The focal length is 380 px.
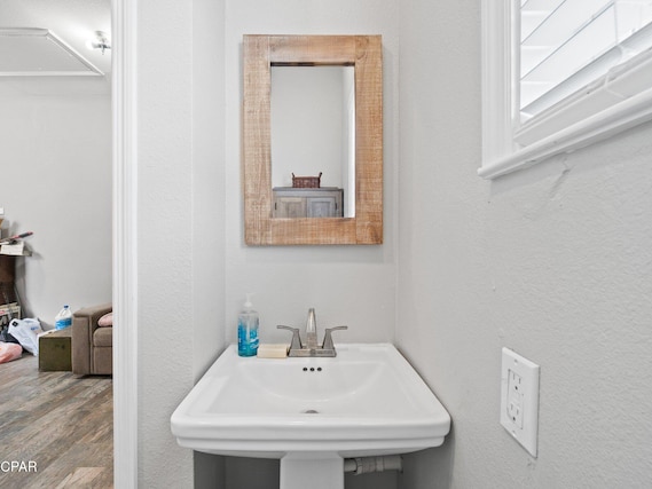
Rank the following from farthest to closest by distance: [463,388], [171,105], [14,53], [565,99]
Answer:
[14,53], [171,105], [463,388], [565,99]

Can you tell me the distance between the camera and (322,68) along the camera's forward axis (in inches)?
54.5

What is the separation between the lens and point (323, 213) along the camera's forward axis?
1389mm

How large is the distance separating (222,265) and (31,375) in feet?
9.98

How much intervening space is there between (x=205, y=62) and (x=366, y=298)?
3.08ft

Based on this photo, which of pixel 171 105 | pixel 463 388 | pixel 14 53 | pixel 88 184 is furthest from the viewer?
pixel 88 184

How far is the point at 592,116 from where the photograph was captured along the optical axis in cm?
39

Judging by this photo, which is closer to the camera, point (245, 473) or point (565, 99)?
point (565, 99)

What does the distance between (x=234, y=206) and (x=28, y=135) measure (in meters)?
4.03

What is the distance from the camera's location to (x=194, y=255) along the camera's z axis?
105cm

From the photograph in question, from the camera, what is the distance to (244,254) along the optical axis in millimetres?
1394

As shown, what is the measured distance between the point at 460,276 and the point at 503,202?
226 mm

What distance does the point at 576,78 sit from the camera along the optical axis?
1.51 feet

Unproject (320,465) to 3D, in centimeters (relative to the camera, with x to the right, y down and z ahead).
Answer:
(-1, 54, 94)

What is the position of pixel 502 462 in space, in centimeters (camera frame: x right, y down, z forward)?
(28, 35, 62)

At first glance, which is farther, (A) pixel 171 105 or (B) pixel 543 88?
(A) pixel 171 105

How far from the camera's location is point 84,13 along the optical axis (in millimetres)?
2593

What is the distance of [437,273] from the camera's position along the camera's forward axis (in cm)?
95

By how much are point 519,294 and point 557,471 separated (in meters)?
0.22

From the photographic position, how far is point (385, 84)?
1404mm

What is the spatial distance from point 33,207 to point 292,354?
419 cm

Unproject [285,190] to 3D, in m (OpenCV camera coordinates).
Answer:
(-0.15, -0.19, 1.39)
